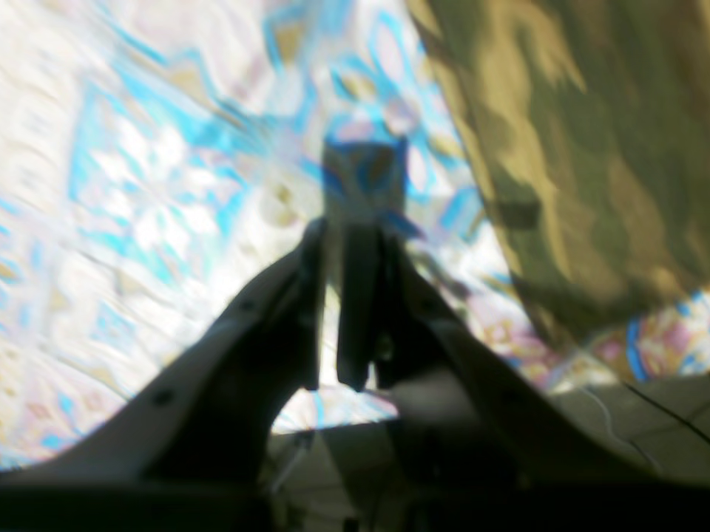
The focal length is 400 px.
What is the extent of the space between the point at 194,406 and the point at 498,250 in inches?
6.15

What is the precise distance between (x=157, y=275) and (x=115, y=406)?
104 mm

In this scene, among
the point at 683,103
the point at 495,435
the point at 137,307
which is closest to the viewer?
the point at 495,435

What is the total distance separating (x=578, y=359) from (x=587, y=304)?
0.102 feet

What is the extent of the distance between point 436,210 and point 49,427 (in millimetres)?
292

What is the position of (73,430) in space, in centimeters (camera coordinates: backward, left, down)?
(-26.5, 18.9, 11.1)

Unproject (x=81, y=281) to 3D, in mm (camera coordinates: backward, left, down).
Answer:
(-218, 150, 8)

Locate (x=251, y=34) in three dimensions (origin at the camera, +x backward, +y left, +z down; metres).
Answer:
(-0.160, 0.041, -0.092)

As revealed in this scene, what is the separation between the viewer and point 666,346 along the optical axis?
0.19m

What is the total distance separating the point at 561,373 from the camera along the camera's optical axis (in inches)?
8.06

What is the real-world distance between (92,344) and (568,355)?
0.26 meters

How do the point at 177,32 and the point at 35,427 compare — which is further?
the point at 35,427

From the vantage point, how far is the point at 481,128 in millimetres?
165

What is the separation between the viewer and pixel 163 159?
0.18 m

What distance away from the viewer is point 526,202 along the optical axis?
17.5cm

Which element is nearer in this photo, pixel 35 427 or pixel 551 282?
pixel 551 282

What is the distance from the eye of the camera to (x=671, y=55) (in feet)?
0.49

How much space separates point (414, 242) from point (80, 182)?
0.17 m

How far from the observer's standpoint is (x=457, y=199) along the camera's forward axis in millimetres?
178

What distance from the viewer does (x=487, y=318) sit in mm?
198

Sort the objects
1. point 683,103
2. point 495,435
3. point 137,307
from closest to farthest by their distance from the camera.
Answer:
point 495,435 < point 683,103 < point 137,307

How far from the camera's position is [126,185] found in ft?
0.63
